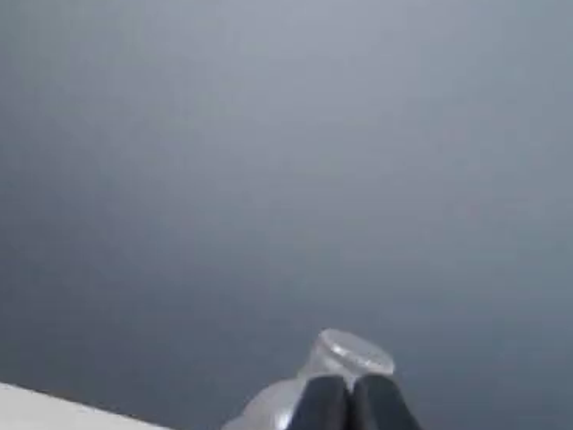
Given the surface at 3,208 and the surface at 564,429, return the one closer to the camera.
The surface at 3,208
depth of the surface at 205,261
Approximately 101.6 cm
In the actual world, the surface at 190,252 is how far from the surface at 559,34?
Approximately 57.4 cm
Could you work out the distance between the surface at 564,429 and the surface at 205,261?
Approximately 60.8 cm
Guess how far the surface at 488,374 is from the lens.
Approximately 110.6 cm
